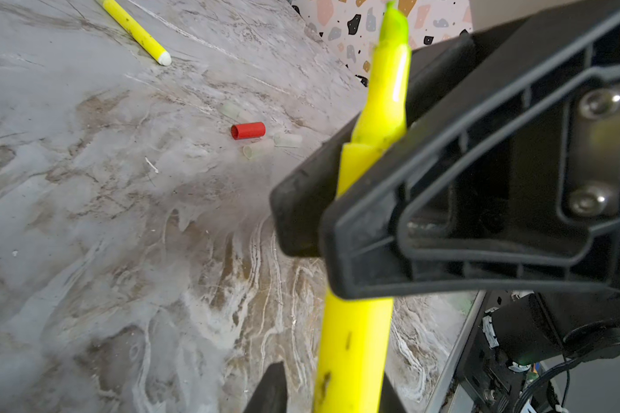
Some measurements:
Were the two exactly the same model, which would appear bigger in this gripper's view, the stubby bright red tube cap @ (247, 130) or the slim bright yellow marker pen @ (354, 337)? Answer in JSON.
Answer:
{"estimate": "the slim bright yellow marker pen"}
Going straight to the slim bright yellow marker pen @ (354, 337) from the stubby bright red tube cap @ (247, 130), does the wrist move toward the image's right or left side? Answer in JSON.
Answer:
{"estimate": "right"}
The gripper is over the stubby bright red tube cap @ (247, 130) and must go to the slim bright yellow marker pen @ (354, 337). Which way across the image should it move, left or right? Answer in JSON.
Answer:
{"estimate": "right"}
